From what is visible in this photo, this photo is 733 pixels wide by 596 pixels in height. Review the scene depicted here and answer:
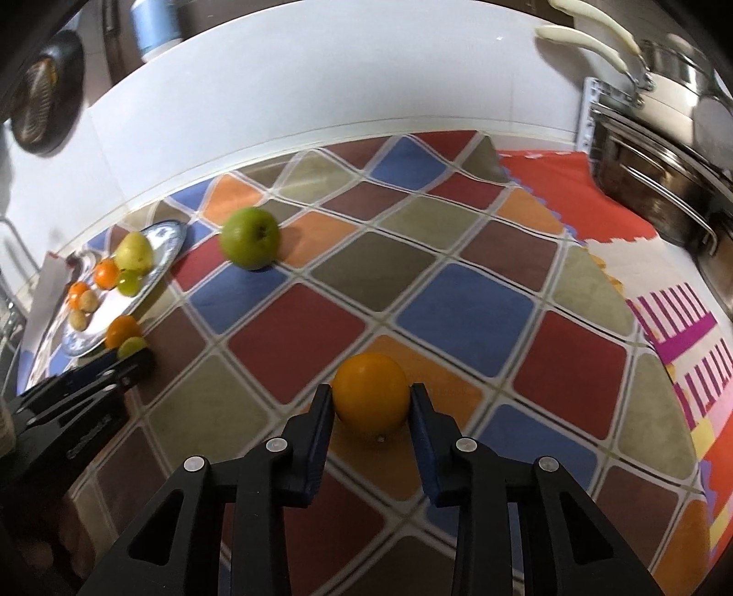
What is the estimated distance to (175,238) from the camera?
25.3cm

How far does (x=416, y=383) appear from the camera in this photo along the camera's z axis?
115 millimetres

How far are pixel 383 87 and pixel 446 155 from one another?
0.116 metres

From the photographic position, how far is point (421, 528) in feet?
0.305

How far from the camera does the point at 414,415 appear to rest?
0.329 ft

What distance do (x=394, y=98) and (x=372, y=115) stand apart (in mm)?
36

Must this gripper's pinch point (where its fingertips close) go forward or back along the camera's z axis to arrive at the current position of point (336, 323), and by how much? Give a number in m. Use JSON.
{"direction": "forward", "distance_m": 0.039}

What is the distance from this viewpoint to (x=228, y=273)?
21.5 centimetres

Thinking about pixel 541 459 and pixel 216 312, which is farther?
pixel 216 312

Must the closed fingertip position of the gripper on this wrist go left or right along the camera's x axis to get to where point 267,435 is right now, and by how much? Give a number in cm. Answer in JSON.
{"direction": "left", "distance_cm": 5.3}

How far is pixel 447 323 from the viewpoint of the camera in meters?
0.160

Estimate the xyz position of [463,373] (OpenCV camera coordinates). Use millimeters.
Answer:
(48, 30, 139)

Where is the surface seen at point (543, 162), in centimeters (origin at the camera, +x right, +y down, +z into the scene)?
(23.9, -21.2, 29.6)

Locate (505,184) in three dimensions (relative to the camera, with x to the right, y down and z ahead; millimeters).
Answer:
(148, -144, 263)

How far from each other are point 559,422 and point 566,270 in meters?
0.121

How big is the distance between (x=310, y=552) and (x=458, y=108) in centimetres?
44.1

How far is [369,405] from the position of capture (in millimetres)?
102

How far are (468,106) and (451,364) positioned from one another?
1.113 ft

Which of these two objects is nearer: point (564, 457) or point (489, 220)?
point (564, 457)

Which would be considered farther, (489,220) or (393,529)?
(489,220)

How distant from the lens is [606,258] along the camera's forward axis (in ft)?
0.612

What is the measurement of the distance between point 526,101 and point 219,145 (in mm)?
421

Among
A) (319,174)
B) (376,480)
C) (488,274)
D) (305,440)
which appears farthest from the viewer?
(319,174)

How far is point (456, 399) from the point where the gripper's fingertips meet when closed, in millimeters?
41

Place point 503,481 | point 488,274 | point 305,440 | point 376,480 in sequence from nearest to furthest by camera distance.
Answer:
point 503,481 → point 305,440 → point 376,480 → point 488,274

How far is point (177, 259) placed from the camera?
247mm

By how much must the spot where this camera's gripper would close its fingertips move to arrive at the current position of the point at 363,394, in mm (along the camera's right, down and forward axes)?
(-4, -7, -25)
